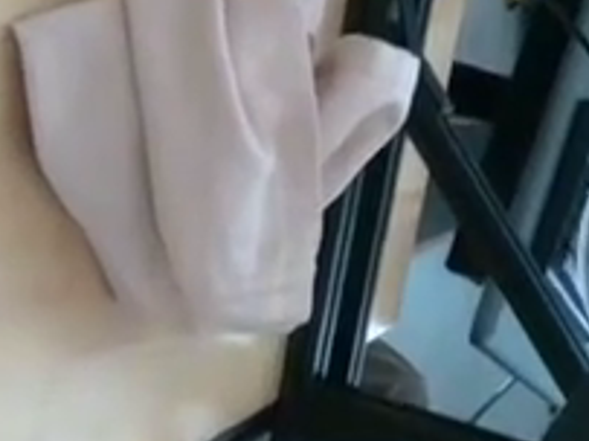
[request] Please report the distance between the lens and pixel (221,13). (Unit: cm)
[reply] 34.4 centimetres
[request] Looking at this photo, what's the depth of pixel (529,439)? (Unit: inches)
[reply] 22.3 inches
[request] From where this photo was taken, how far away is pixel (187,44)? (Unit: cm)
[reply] 34.1 centimetres
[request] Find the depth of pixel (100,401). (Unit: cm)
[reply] 43.6 centimetres
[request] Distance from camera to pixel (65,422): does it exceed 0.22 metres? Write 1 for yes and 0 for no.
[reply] 1
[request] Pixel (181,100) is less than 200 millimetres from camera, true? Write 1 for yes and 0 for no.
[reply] 0
